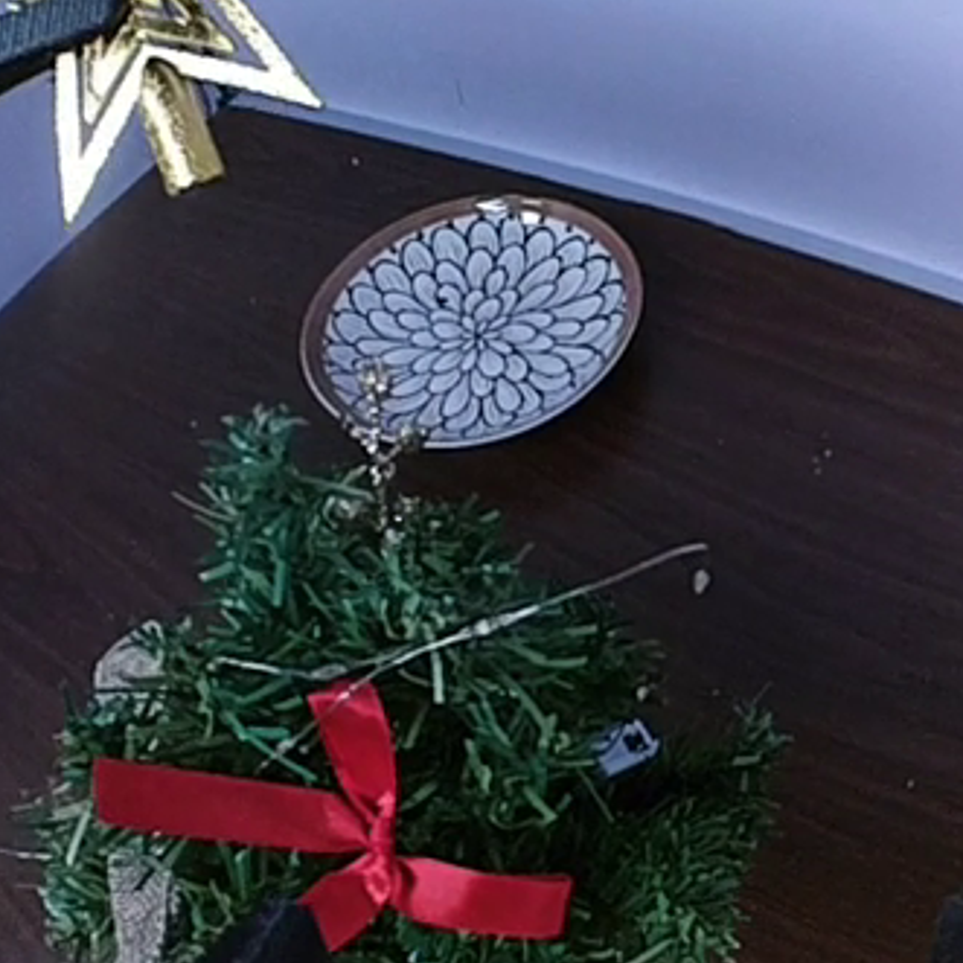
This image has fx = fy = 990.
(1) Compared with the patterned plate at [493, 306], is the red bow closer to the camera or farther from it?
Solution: Closer
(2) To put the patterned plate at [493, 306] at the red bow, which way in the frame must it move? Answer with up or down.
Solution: Down
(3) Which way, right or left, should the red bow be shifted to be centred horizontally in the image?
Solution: Right
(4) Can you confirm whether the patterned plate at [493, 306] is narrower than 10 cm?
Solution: No
